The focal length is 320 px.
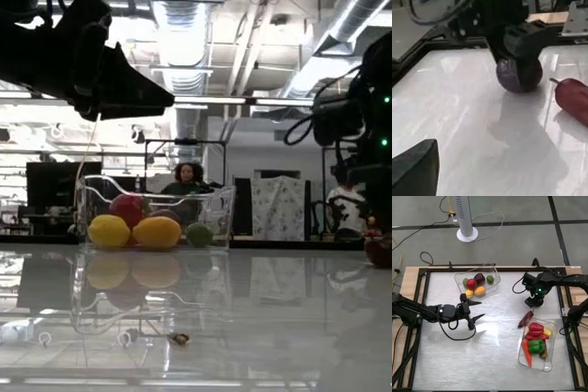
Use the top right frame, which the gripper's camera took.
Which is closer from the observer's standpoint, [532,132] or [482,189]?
[482,189]

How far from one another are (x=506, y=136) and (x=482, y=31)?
0.430 ft

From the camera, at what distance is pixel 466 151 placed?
389mm

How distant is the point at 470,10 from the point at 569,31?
0.260 meters

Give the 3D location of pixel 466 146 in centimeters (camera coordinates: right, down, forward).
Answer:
(-2.8, 6.0, 39.6)

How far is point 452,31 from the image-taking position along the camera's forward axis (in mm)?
373

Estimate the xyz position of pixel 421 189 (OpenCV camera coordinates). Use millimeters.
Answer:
(-19, 25, 88)

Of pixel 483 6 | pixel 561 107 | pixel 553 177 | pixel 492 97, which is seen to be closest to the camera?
pixel 553 177

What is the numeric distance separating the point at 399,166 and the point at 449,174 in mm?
287

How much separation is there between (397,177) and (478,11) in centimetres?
31.9

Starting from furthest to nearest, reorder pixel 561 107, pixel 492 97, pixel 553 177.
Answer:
1. pixel 492 97
2. pixel 561 107
3. pixel 553 177

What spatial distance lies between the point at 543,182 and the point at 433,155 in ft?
0.810

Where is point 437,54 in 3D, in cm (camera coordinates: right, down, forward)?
(-10.6, -8.8, 65.0)

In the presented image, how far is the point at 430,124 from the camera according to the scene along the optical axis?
449 mm

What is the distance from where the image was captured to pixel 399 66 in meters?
0.578

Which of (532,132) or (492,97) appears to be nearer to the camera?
(532,132)

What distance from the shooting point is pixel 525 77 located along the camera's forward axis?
1.431ft

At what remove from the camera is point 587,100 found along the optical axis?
1.216 ft

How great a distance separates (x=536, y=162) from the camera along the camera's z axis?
350mm

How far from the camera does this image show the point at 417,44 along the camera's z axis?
65.8cm

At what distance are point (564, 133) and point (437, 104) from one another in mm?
203

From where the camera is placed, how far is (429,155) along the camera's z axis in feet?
0.309

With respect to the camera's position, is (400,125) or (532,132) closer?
(532,132)
